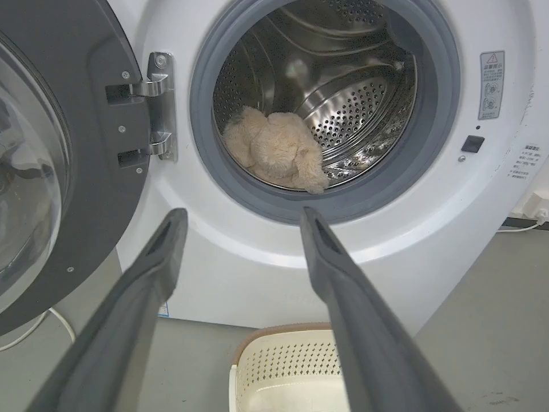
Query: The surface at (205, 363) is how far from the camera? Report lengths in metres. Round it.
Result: Looks like 0.56 metres.
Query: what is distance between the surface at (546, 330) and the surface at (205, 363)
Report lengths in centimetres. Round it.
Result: Estimated: 88 centimetres.
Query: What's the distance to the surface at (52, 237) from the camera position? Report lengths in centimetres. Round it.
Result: Somewhere near 24 centimetres.
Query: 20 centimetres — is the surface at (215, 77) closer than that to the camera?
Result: nope
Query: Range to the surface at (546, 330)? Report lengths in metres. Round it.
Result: Its depth is about 0.76 metres.
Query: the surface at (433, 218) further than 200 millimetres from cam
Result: yep
